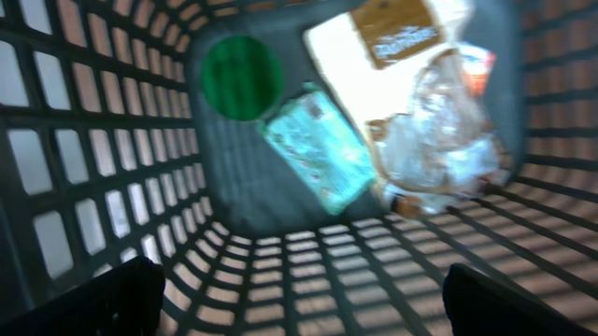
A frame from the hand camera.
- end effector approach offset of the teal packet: 23.1 centimeters
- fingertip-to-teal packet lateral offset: right: 1.1 centimeters
